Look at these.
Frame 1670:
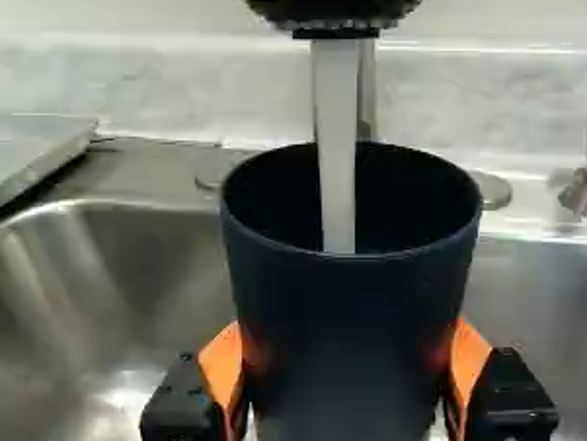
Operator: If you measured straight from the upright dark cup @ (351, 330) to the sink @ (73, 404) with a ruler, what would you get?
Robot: Between the upright dark cup @ (351, 330) and the sink @ (73, 404), the distance is 41 centimetres.
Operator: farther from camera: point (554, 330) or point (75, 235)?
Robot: Comparing point (75, 235) and point (554, 330), the more distant object is point (75, 235).
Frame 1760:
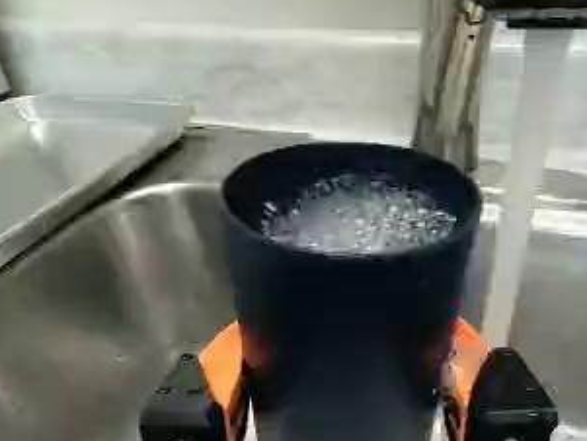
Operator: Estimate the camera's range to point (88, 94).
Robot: The distance between the lens and point (88, 94) is 56 centimetres.
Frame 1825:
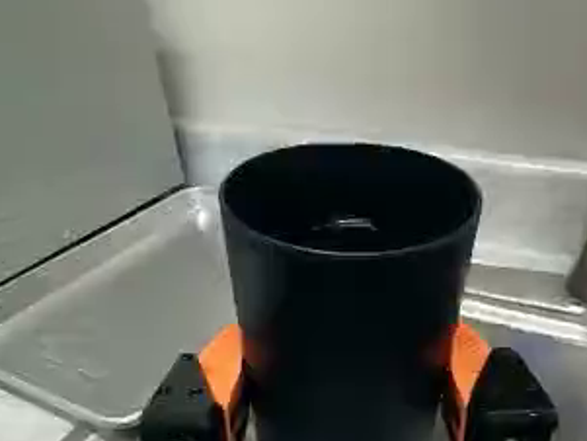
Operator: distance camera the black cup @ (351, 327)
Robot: From the viewpoint of this photo, the black cup @ (351, 327) is 10 centimetres away.
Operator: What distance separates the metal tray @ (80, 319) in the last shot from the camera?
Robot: The estimated depth of the metal tray @ (80, 319) in the last shot from the camera is 42 centimetres.
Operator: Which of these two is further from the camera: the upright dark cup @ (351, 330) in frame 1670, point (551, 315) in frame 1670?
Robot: Of the two, the upright dark cup @ (351, 330) in frame 1670 and point (551, 315) in frame 1670, the farther is point (551, 315) in frame 1670.
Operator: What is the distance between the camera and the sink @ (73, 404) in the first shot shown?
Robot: As far as I can tell, the sink @ (73, 404) in the first shot shown is 43 centimetres from the camera.
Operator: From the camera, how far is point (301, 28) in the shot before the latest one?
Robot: Relative to the camera, point (301, 28) in the shot before the latest one sits at a depth of 46 centimetres.
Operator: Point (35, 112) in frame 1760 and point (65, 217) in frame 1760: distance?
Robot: Measured in 3D, the distance from point (35, 112) in frame 1760 to point (65, 217) in frame 1760 is 26 centimetres.
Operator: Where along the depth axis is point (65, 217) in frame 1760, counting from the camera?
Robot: From the lens, point (65, 217) in frame 1760 is about 35 centimetres away.
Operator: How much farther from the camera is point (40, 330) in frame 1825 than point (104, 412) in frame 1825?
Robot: Subtracting the depth of point (104, 412) in frame 1825 from that of point (40, 330) in frame 1825 gives 10 centimetres.
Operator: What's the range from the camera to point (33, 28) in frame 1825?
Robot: From where the picture was taken, point (33, 28) in frame 1825 is about 43 centimetres away.
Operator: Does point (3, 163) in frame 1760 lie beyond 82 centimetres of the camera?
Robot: No
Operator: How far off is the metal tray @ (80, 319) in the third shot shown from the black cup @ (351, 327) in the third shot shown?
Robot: Straight-line distance, the black cup @ (351, 327) in the third shot shown to the metal tray @ (80, 319) in the third shot shown: 38 centimetres.
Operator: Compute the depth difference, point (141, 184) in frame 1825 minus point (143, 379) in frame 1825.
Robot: Point (141, 184) in frame 1825 is more remote from the camera than point (143, 379) in frame 1825 by 21 centimetres.
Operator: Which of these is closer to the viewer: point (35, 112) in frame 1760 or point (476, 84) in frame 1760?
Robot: Of the two, point (35, 112) in frame 1760 and point (476, 84) in frame 1760, the one nearest the camera is point (476, 84) in frame 1760.
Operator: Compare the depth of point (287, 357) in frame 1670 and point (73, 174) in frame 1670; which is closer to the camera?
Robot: Of point (73, 174) in frame 1670 and point (287, 357) in frame 1670, the one nearer the lens is point (287, 357) in frame 1670.
